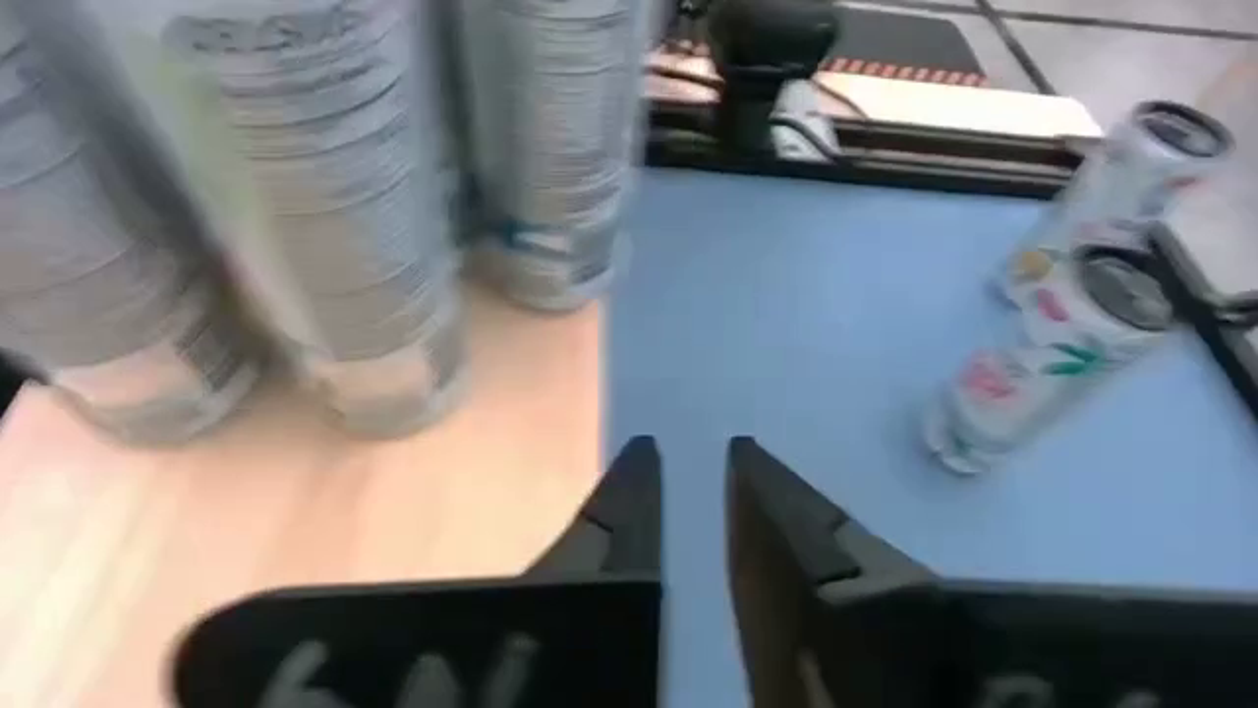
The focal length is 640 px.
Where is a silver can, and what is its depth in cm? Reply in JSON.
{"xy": [553, 52], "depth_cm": 16.3}
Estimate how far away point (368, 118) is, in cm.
12.8
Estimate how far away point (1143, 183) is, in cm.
39.1
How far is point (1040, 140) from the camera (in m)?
0.612
